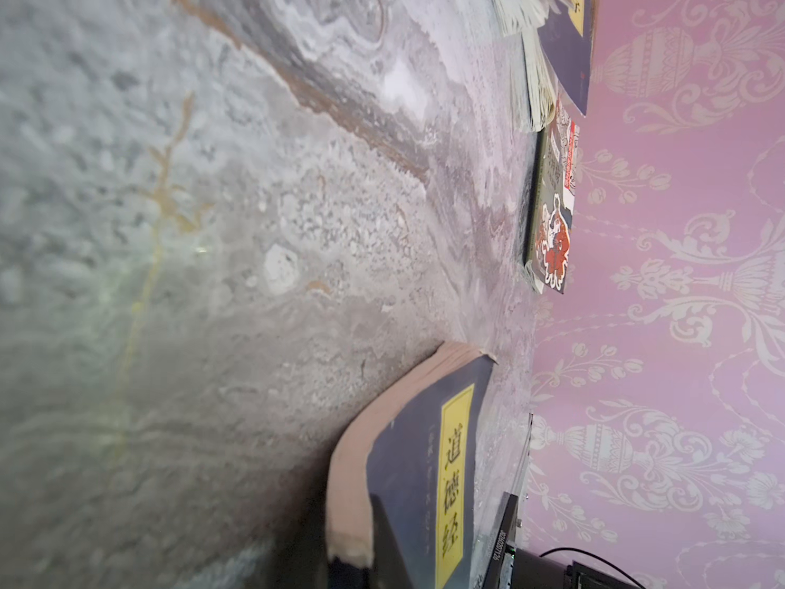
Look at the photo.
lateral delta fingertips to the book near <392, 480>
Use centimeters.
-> Right 1.4 cm.
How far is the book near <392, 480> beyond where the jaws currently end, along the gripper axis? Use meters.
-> 0.018 m.
